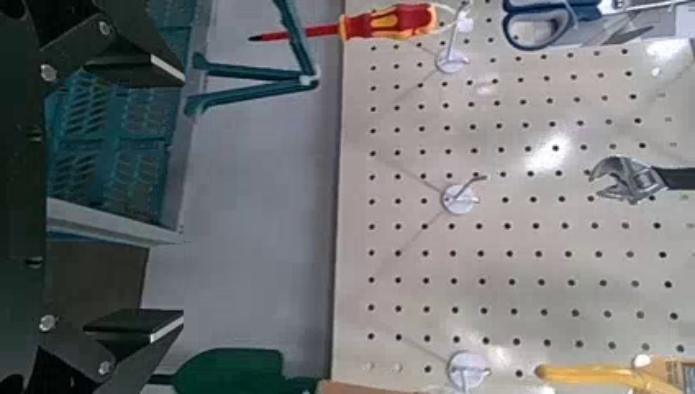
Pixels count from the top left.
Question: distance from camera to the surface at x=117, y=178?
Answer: 31.0 centimetres.

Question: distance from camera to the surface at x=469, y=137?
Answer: 40.5 centimetres.

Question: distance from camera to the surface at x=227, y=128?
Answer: 49.2 centimetres.

